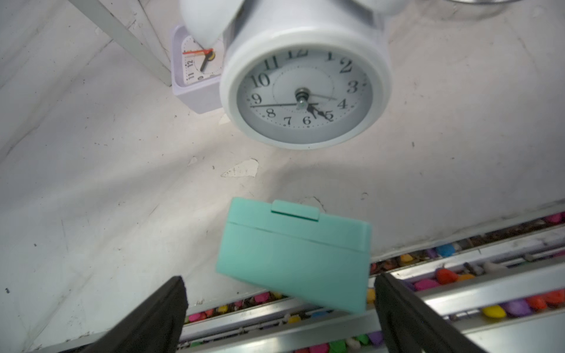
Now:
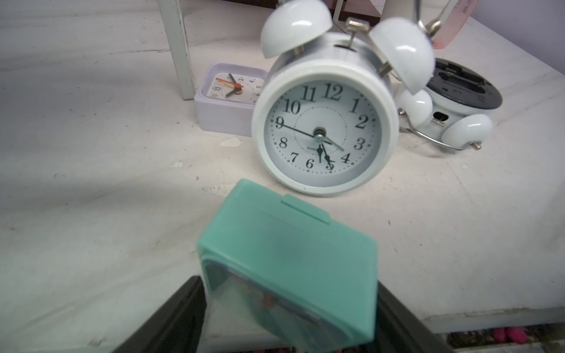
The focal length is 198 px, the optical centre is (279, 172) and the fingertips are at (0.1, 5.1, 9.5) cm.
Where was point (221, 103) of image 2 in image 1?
[198, 86]
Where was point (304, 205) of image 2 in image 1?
[293, 208]
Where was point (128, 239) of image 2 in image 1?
[186, 235]
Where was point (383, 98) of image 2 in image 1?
[354, 47]
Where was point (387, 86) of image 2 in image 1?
[358, 24]
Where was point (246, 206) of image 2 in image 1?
[244, 225]
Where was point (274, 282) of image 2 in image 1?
[280, 288]
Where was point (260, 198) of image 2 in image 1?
[252, 214]
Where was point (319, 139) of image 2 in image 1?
[303, 104]
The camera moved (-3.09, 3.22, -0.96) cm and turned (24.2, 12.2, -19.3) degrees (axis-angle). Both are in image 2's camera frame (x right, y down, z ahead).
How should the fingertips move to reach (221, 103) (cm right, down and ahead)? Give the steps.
Same point in image 1: (198, 86)
Lens distortion: small
With the camera's turn undone = (198, 86) rotated by (-24.2, -12.2, 19.3) degrees = (177, 142)
Disparity in x = 177 - 221 = -44 px
Pixels from centre = 177 - 279 = -102 px
Depth = (focal length · move right - pixels from centre · move ahead) / disparity = (198 · (-3.09) - (-102) · (-0.96)) / (-44) = (-611.82 - 97.92) / (-44) = -709.74 / (-44) = 16.1 cm
Right of the camera ≈ -4.7 cm
Down from the camera ≈ -5.3 cm
Offset = (right, down, depth) - fingertips = (-4.7, -5.3, 16.1) - (0.1, 5.1, 9.5) = (-4.8, -10.4, 6.6) cm
Between the fingers? no
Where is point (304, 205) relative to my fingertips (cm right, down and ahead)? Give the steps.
Same point in image 1: (293, 208)
Lens distortion: small
With the camera's turn undone = (293, 208) rotated by (-24.2, -12.2, 19.3) degrees = (218, 304)
Disparity in y = 304 - 205 = 99 px
Pixels from centre = 304 - 172 = 132 px
Depth = (focal length · move down - pixels from centre · move ahead) / disparity = (198 · 3.22 - 132 · (-0.96)) / 99 = (637.56 - (-126.72)) / 99 = 764.28 / 99 = 7.7 cm
Right of the camera = (x - centre x) · depth / focal length = (304 - 279) · 7.7 / 198 = 1.0 cm
Down from the camera = (y - centre y) · depth / focal length = (205 - 172) · 7.7 / 198 = 1.3 cm
Offset = (right, down, depth) - fingertips = (1.0, 1.3, 7.7) - (0.1, 5.1, 9.5) = (0.9, -3.8, -1.8) cm
Between the fingers? no
